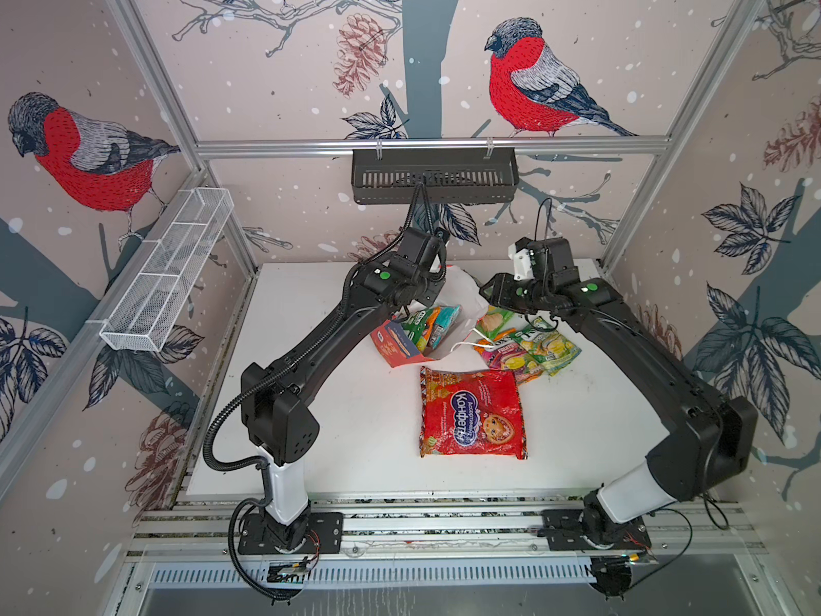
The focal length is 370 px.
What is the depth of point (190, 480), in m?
0.826
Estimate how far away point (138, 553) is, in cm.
74.2
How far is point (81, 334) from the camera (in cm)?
62.2
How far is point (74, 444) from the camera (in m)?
0.631
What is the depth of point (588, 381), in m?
0.971
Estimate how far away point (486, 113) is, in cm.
91.0
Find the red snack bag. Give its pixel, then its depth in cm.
(475, 411), 85.3 cm
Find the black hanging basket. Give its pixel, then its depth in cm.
(374, 179), 95.4 cm
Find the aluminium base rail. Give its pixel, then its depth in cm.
(382, 530), 76.3 cm
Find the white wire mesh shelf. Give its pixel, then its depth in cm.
(142, 315), 71.8 cm
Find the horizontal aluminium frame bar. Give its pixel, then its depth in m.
(202, 147), 0.943 m
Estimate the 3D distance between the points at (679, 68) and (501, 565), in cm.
111.4
